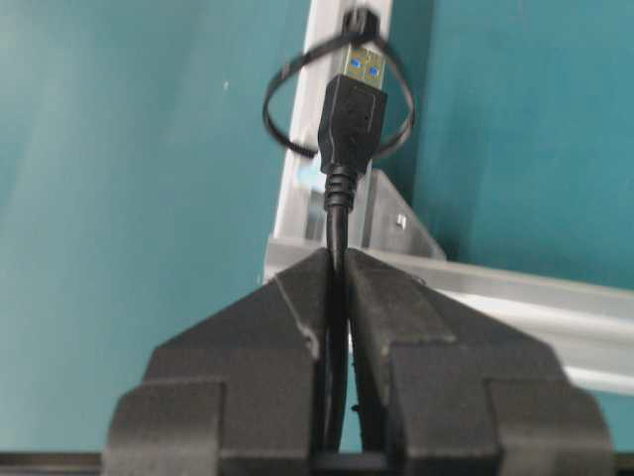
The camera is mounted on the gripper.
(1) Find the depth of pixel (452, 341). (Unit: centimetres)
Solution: 9.6
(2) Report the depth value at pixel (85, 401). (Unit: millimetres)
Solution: 223
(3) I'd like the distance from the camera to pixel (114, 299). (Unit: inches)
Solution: 9.2
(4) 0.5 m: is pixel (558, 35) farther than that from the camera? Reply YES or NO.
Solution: NO.
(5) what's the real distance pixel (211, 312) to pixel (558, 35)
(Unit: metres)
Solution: 0.186
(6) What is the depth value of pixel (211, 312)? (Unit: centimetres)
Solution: 23.4
